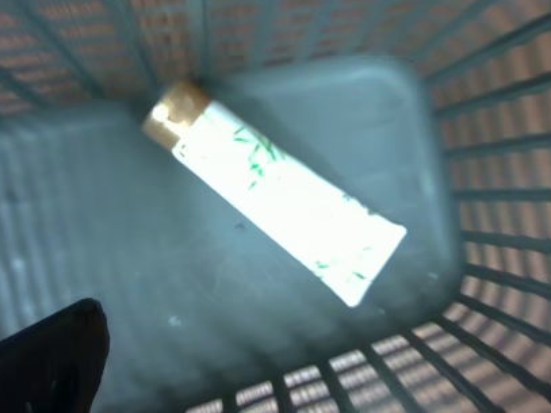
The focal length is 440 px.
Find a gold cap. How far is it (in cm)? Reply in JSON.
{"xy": [182, 106], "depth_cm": 29.5}
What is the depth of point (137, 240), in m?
0.326
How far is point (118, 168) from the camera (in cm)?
32.5
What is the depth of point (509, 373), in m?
0.271
